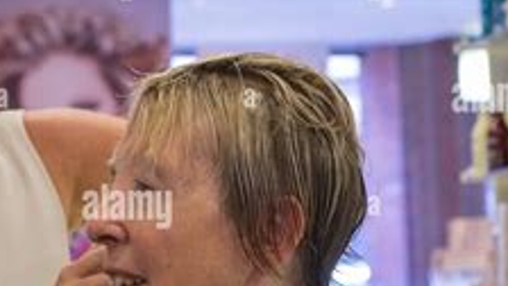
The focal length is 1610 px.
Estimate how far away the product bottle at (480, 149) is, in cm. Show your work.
Edges: (480, 112), (478, 178)
Actual size ≈ 17.0 cm
Size in the image = sqrt((480 - 478)^2 + (178 - 112)^2) = 66 px
Depth = focal length * actual size / size in the image = 1610 * 17.0 / 66 = 414.7 cm
